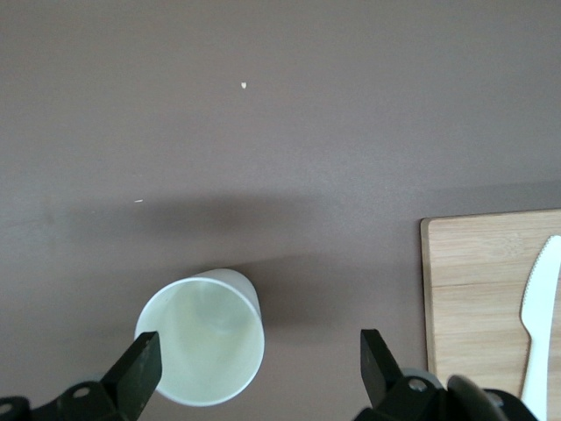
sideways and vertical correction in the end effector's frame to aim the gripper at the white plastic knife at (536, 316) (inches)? right by 8.1 and down by 1.2
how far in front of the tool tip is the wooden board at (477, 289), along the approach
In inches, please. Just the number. 3.6
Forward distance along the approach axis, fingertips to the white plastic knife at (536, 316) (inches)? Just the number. 3.5
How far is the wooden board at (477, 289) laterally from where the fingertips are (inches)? right by 6.3
